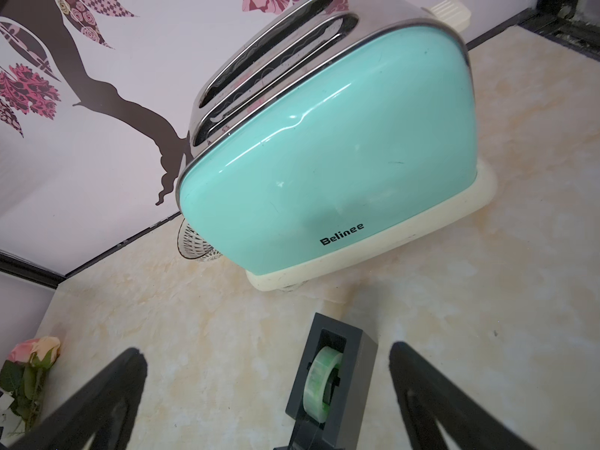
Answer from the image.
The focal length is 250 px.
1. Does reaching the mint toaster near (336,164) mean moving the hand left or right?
right
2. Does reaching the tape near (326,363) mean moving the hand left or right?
right
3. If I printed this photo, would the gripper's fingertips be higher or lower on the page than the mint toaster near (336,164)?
lower
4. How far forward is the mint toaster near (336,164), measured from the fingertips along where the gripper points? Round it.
around 13 cm
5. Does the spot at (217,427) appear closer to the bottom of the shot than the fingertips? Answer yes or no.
yes
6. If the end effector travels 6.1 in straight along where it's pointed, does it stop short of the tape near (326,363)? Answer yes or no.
no
